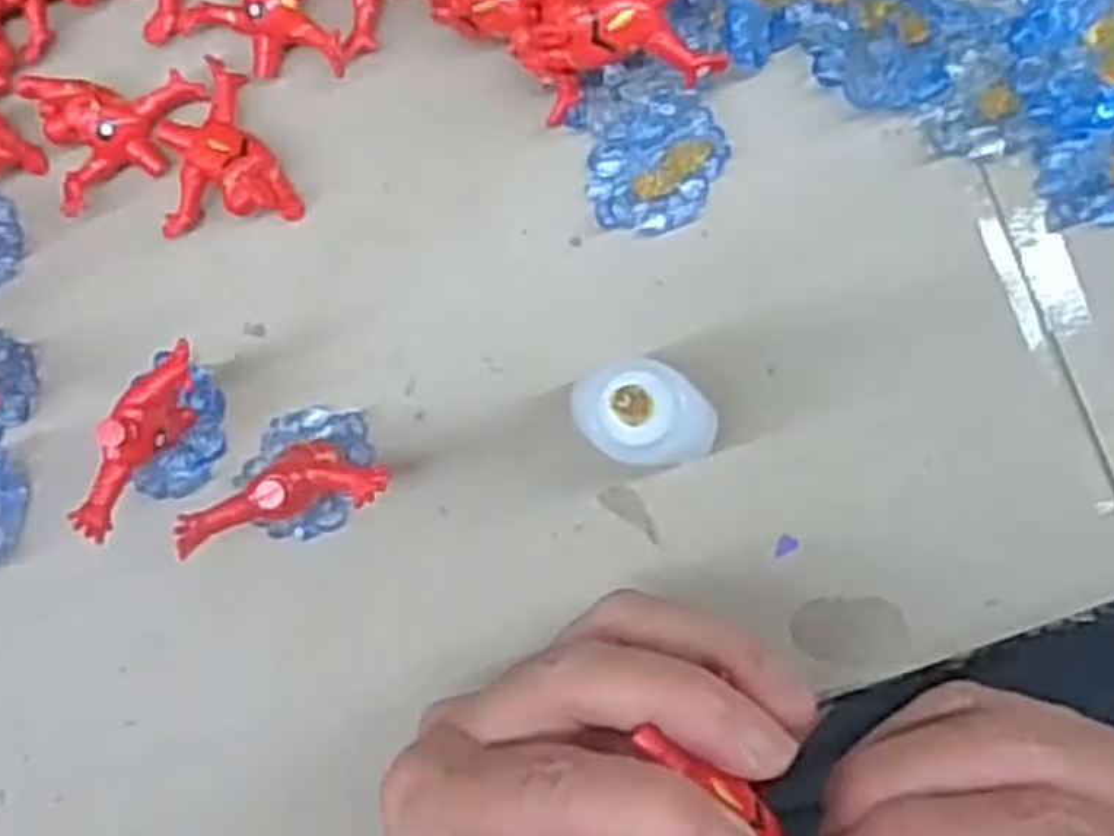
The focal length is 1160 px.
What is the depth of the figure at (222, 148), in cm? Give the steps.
Opposite edges: (216, 60), (168, 238)
Real size ≈ 5.0 cm
Size in pixels = √((216 - 168)² + (238 - 60)²) = 184 px
Depth = focal length × real size / size in pixels = 1160 × 5.0 / 184 = 31.5 cm
